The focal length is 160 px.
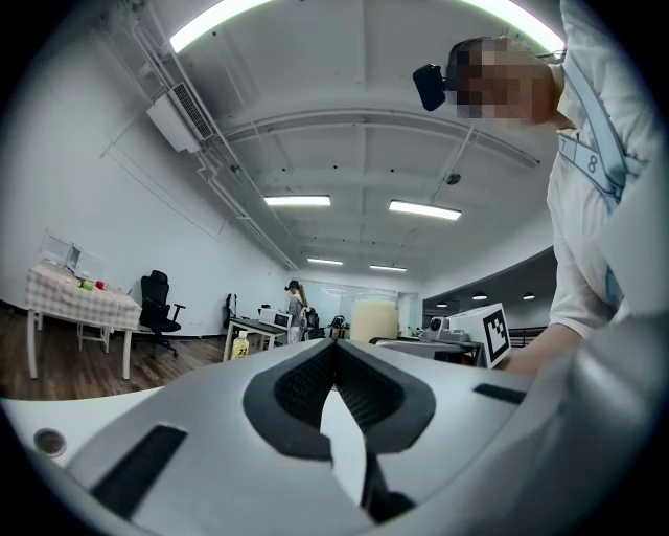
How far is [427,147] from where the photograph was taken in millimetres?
1950

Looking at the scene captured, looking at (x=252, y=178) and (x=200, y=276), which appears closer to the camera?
(x=200, y=276)

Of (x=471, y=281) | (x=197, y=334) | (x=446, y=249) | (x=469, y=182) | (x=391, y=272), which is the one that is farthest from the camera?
(x=391, y=272)

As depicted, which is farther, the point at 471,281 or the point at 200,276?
the point at 471,281

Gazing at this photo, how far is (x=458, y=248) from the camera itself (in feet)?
12.559

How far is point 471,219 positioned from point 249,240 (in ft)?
19.307

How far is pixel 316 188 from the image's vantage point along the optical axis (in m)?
3.334

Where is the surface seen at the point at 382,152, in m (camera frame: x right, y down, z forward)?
(0.808, -1.891, 2.263)

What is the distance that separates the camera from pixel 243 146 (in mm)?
2305

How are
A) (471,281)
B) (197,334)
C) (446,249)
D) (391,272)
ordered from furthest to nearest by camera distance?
(391,272) > (446,249) > (471,281) > (197,334)

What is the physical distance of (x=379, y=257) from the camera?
238.86 inches

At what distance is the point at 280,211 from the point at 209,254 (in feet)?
7.576

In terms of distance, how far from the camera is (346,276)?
19.538ft

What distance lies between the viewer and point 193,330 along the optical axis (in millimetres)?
2503

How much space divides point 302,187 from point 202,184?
210.2 cm

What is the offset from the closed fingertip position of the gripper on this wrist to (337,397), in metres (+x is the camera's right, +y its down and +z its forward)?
(0.006, 0.539, 0.474)

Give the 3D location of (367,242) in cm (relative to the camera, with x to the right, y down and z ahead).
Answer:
(117.3, -79.0, 542.3)

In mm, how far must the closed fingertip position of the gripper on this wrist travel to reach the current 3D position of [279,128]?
2950

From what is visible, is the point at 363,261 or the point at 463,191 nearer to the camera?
the point at 463,191

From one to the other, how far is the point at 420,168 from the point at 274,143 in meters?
2.643

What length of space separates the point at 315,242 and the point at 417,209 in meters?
4.191

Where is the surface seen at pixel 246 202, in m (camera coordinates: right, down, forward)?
(-2.129, -1.514, 3.402)

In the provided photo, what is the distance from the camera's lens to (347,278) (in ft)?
19.459

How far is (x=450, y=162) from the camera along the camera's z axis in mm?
2066

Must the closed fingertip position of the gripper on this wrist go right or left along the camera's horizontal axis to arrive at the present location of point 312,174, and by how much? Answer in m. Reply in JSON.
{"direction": "left", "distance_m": 0.454}

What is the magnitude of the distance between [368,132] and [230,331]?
12.114 feet

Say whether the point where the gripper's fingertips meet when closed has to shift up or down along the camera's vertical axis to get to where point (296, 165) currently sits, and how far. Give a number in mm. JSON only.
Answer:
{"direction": "up", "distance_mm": 2014}
